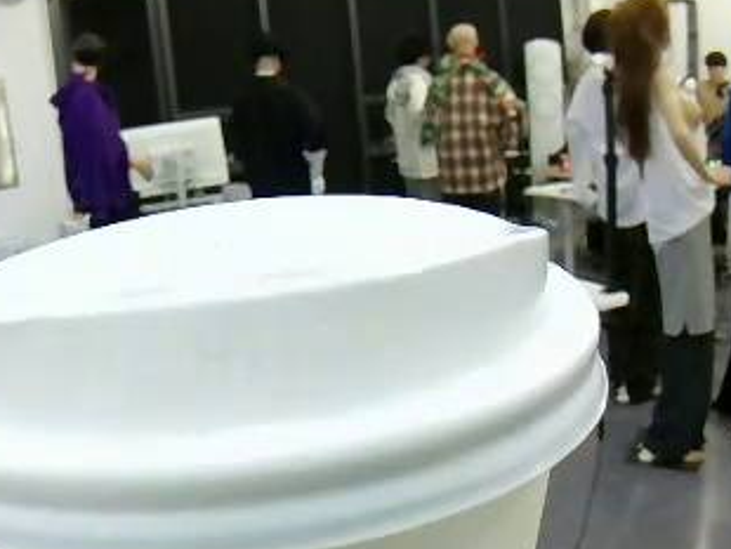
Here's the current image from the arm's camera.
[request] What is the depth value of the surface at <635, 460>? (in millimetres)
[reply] 3105 mm.
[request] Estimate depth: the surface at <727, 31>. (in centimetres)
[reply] 701.6 cm.
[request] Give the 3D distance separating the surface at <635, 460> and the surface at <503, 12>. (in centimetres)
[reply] 596.6 cm.
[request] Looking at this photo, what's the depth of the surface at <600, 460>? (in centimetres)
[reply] 311.6 cm.
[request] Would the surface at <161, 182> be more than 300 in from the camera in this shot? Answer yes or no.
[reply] No.
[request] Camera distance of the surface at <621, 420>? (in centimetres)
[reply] 348.7 cm.
